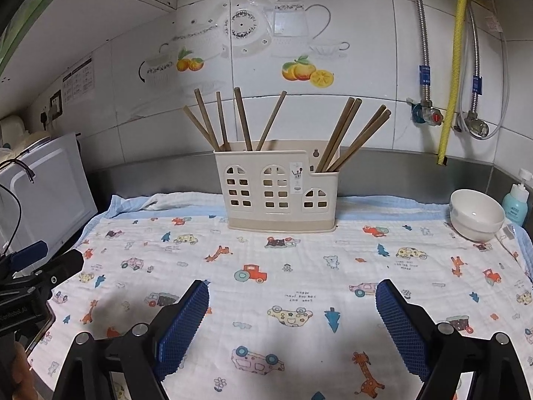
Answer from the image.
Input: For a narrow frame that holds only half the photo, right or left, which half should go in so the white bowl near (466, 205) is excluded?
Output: Left
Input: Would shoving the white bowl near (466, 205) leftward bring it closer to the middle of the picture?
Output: Yes
